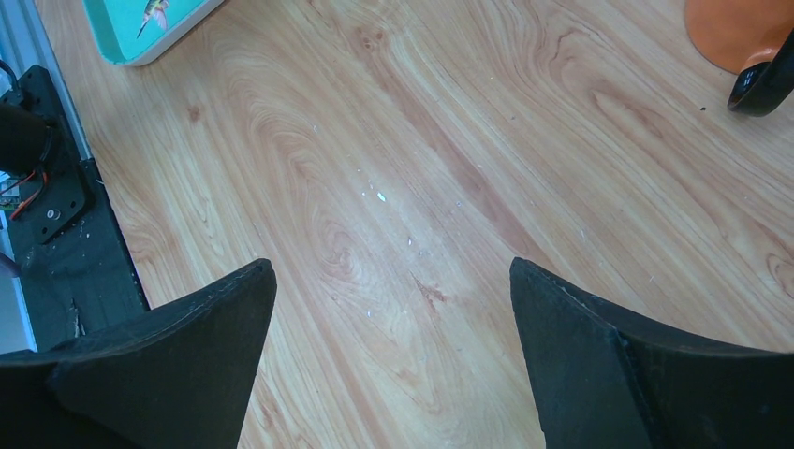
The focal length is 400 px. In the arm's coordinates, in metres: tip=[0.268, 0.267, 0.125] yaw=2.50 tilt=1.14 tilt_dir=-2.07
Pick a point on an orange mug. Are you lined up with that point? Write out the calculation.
Orange mug: at (740, 30)
Where the gripper would land if lowered vertically: (438, 290)
Error right in the image ≈ 0.163 m
Error up in the image ≈ 0.121 m
Image right, in the arm's axes = (cos(yaw), sin(yaw)) = (cos(2.50), sin(2.50)) = (-0.801, 0.598)
Image up, in the arm's axes = (-sin(yaw), cos(yaw)) = (-0.598, -0.801)
Move = error right × image right + error up × image up = 0.163 × (-0.801, 0.598) + 0.121 × (-0.598, -0.801) = (-0.203, 0.001) m
New position = tip + move = (0.268, 0.267) + (-0.203, 0.001) = (0.065, 0.268) m
Length of the move = √((-0.203)² + 0.001²) = 0.203 m
Lined up (within 0.02 m)? 0.203 ≥ 0.02, so no
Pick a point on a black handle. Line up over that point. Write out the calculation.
Black handle: at (765, 81)
Where the gripper would land if lowered vertically: (438, 290)
Error right in the image ≈ 0.162 m
Error up in the image ≈ 0.084 m
Image right, in the arm's axes = (cos(yaw), sin(yaw)) = (cos(2.50), sin(2.50)) = (-0.801, 0.598)
Image up, in the arm's axes = (-sin(yaw), cos(yaw)) = (-0.598, -0.801)
Move = error right × image right + error up × image up = 0.162 × (-0.801, 0.598) + 0.084 × (-0.598, -0.801) = (-0.180, 0.030) m
New position = tip + move = (0.268, 0.267) + (-0.180, 0.030) = (0.088, 0.297) m
Length of the move = √((-0.180)² + 0.030²) = 0.182 m
Lined up already (within 0.02 m)? 0.182 ≥ 0.02, so no
